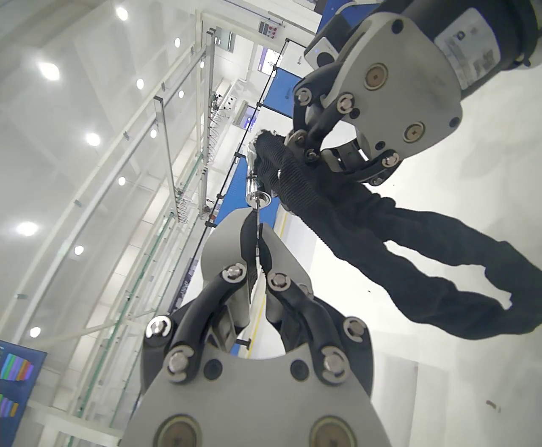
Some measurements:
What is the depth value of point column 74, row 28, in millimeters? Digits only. 2250
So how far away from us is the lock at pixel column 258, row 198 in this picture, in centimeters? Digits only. 14.1
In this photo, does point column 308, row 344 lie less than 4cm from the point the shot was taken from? nope
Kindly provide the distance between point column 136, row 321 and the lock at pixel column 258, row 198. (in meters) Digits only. 5.982
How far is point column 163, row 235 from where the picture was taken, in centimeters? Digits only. 596.6
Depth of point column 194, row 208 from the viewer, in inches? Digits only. 266.6
